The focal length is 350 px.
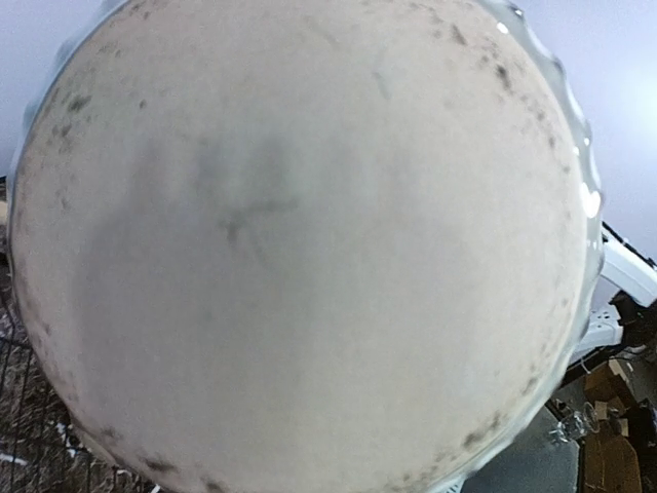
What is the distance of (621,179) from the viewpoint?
50.8 cm

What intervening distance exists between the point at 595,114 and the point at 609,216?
0.672ft

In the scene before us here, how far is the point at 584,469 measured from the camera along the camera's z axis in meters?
0.632

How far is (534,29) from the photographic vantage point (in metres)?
0.506

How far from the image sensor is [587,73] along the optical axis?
1.578 feet

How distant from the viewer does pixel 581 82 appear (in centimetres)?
49.5

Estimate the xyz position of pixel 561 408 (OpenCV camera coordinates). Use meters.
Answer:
(0.665, 0.443, 0.744)

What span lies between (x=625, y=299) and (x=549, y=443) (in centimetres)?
44.0

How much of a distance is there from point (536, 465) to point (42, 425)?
873 mm

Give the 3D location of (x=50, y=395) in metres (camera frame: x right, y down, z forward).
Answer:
(-0.286, 0.158, 0.275)

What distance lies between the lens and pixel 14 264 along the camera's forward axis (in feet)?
0.158

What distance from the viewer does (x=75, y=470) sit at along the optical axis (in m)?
0.242

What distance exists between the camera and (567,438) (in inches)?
25.99

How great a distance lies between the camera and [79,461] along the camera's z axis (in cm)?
25.1

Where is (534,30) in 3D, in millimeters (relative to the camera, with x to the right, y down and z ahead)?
(418, -423, 507)
